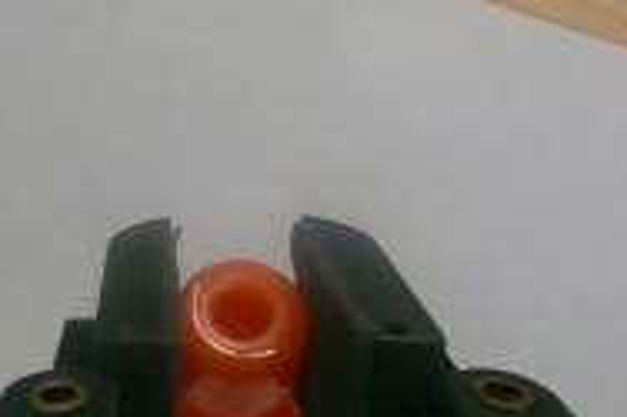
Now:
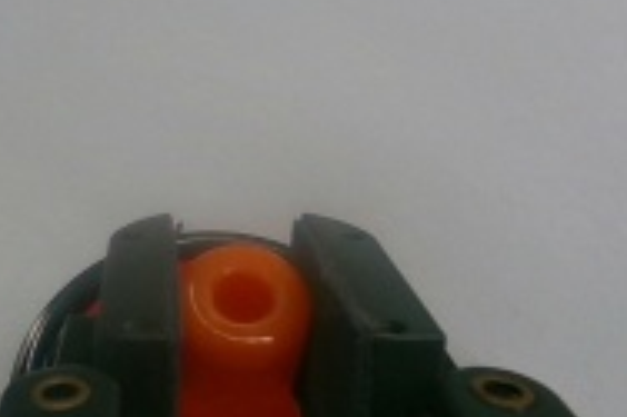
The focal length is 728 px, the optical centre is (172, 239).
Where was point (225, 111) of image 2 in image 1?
[204, 247]
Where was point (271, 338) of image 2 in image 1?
moved
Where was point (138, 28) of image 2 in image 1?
[141, 187]
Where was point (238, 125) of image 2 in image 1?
[214, 257]
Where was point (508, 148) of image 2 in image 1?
[411, 260]
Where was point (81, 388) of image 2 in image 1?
on the gripper
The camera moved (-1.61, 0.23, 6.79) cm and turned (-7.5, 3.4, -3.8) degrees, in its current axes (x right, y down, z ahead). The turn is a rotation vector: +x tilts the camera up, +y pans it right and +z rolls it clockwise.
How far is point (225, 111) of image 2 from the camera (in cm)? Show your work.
In image 1: (204, 247)
Lens distortion: small
Without the rotation = (204, 247) rotated by (7.5, -3.4, 3.8) degrees = (163, 152)
Shift in x = 163 − 225 = -62 px
Pixels from centre = 163 − 172 = -9 px
Depth = (focal length × move right − pixels from centre × move ahead) / shift = (728 × (-1.61) − (-9) × 6.79) / (-62) = (-1172.08 − (-61.11)) / (-62) = -1110.97 / (-62) = 17.9 cm
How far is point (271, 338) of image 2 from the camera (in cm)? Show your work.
In image 1: it moved, so can't triangulate
Estimated depth ≈ 9.0 cm
